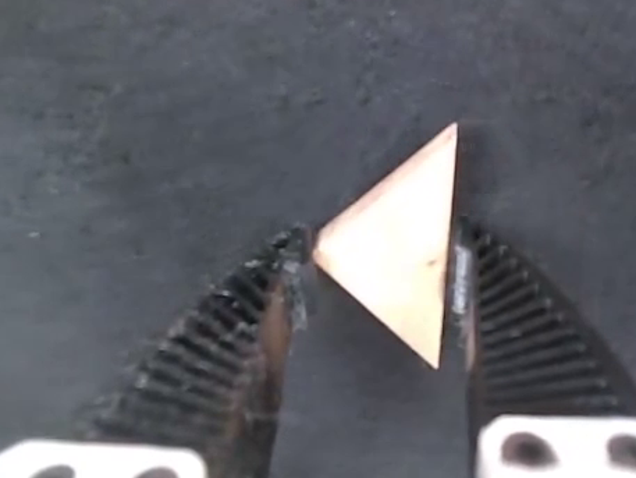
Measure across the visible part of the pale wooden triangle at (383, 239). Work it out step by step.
Physical size: about 2.5 cm
Opposite edges: (318, 234), (448, 245)
Size in pixels = sqrt((448 - 318)^2 + (245 - 234)^2) = 130 px
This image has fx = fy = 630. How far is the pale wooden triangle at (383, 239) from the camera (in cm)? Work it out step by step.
Depth = focal length * physical size / size in pixels = 630 * 2.5 / 130 = 12.1 cm
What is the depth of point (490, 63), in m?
0.11
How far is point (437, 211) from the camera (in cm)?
11.5
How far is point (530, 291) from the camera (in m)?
0.10
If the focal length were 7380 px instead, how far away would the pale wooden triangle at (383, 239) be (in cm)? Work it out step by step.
Depth = focal length * physical size / size in pixels = 7380 * 2.5 / 130 = 141.9 cm
